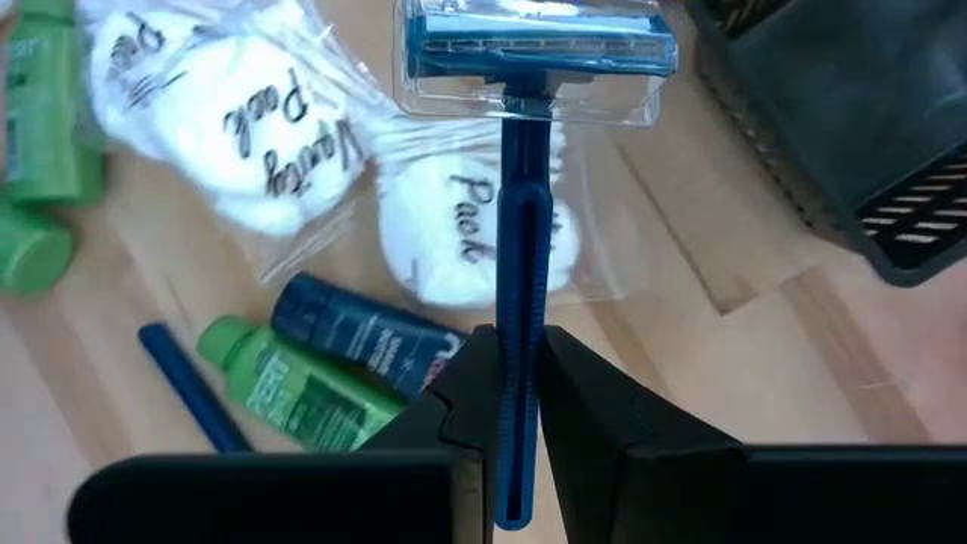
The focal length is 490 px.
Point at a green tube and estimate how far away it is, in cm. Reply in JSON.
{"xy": [307, 398], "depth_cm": 19.6}
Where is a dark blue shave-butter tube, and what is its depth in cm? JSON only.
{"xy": [337, 322], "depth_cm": 19.5}
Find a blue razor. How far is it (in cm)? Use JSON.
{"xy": [535, 46], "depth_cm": 7.0}
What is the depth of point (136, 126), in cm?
20.5
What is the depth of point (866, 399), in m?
0.189
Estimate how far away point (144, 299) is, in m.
0.236
